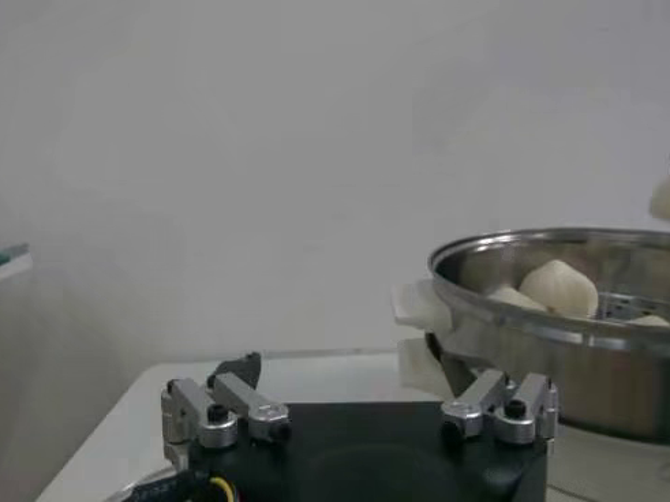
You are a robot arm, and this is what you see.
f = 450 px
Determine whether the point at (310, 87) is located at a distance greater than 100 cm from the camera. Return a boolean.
false
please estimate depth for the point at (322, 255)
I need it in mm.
711
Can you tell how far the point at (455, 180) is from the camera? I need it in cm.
68.1
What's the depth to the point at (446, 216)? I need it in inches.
27.3
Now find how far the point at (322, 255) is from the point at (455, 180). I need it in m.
0.231
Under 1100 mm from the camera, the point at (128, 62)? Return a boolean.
true
